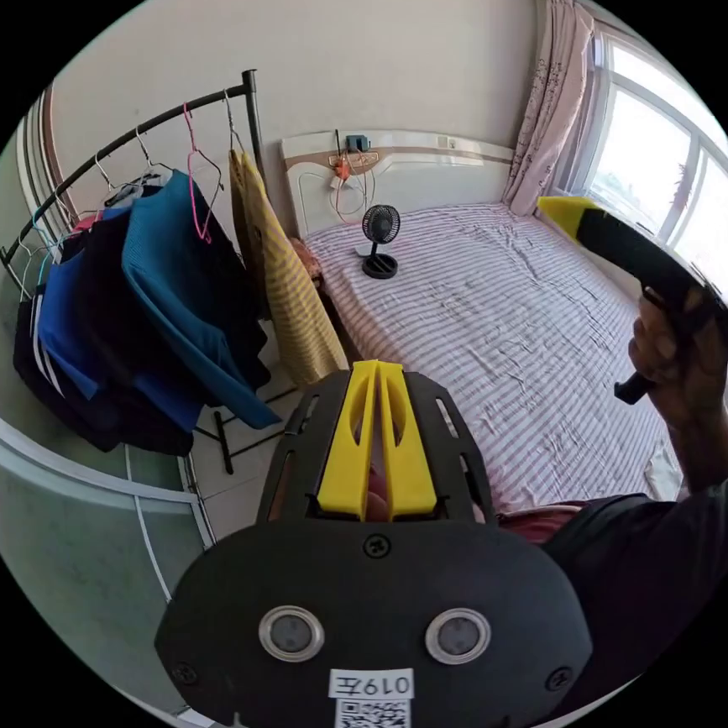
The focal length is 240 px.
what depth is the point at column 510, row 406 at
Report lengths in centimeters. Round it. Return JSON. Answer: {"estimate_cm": 91}
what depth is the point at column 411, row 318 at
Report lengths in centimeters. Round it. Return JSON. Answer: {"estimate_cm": 116}
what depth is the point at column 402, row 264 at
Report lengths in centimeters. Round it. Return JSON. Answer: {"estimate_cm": 140}
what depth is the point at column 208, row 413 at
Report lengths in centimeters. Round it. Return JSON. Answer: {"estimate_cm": 167}
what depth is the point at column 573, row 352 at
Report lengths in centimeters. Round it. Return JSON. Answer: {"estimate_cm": 107}
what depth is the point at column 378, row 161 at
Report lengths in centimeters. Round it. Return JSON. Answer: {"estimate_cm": 133}
